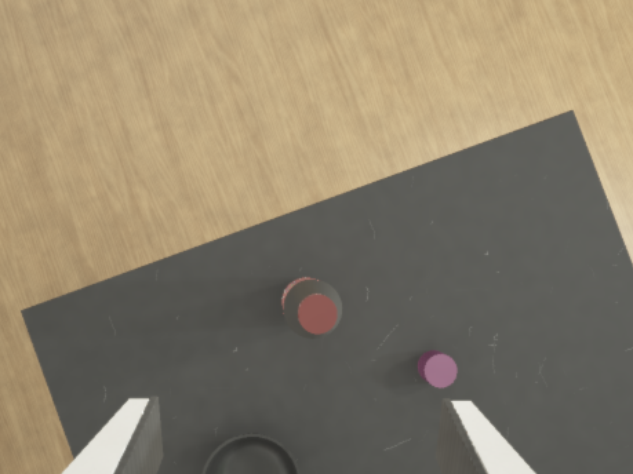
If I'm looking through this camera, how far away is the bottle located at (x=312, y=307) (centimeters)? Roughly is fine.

about 37 cm

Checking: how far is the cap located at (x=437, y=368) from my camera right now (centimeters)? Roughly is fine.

about 51 cm

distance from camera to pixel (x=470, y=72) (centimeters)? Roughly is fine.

about 132 cm

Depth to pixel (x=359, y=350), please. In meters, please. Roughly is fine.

about 0.53 m

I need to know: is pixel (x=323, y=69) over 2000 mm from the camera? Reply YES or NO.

NO

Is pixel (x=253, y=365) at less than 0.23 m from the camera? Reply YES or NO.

NO

